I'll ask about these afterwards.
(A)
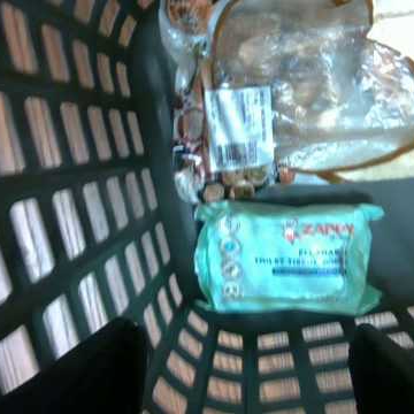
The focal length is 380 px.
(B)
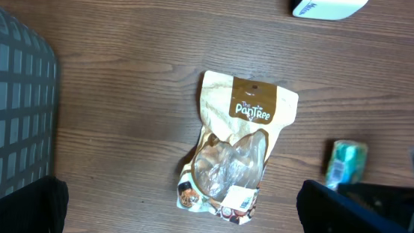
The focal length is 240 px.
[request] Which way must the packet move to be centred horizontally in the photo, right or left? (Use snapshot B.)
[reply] left
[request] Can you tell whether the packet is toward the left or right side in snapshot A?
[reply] right
